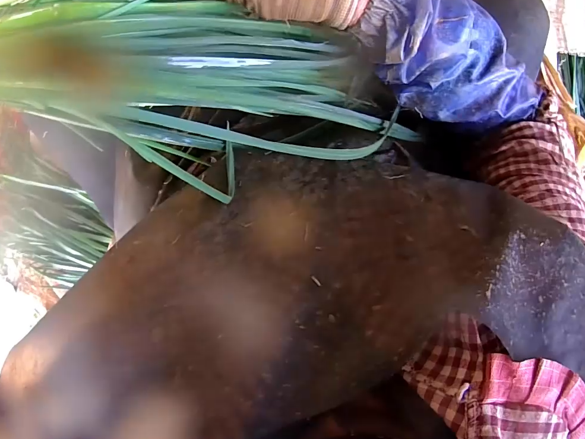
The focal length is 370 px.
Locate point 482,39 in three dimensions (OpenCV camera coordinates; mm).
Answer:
(165, -130, 241)

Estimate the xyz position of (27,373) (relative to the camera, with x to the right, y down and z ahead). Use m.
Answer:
(-0.145, 0.099, 0.159)

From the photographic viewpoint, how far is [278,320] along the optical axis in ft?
0.605

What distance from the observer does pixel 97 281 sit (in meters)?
0.212

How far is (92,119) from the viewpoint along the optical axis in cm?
19.9

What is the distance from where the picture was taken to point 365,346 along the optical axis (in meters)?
0.172

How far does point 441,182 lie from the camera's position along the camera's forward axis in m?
0.227

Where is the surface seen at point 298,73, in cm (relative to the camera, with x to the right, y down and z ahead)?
(1.0, -13.0, 31.3)

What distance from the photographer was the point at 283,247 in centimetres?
21.3

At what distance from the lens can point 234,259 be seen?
214mm

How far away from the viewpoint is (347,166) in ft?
0.823

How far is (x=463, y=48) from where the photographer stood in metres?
0.232

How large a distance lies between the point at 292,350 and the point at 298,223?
7.9 centimetres
